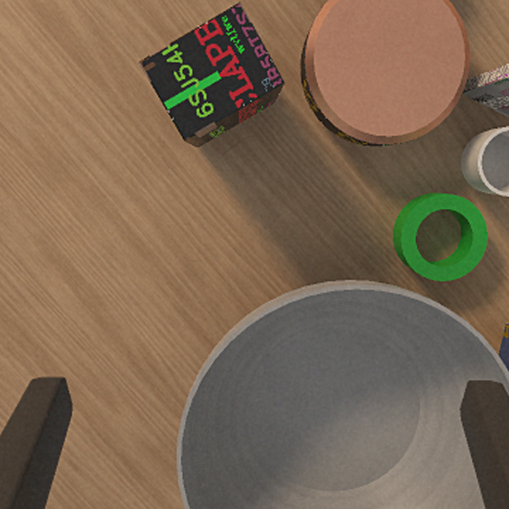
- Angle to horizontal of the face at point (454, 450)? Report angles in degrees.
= 44
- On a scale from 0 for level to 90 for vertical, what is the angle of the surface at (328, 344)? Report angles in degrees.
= 0
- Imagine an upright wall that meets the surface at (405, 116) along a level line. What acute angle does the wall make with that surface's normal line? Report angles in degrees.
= 0
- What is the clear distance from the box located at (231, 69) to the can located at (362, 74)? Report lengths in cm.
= 1.7
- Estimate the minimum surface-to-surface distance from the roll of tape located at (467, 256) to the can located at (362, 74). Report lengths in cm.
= 3.3
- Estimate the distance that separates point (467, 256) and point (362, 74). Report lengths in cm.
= 11.6
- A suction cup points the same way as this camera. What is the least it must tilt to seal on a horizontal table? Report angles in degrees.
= 8
